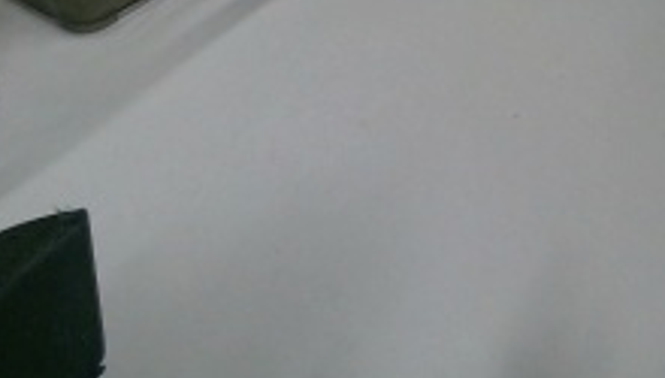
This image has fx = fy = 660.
**Question:** Can you tell how far point column 355, row 34 is from the camera, in cm?
**Answer:** 22.2 cm

**Question:** From the camera, how far is point column 291, row 370, in cm?
**Answer:** 14.4 cm

**Question:** Estimate depth: point column 615, row 303. Report lengths in cm.
**Answer:** 16.0 cm

**Question:** Which has the larger distance to the camera, point column 334, row 367 or point column 473, row 185?
**Answer:** point column 473, row 185

**Question:** For this image, determine the depth of point column 80, row 116. Report lengths in cm.
**Answer:** 18.9 cm

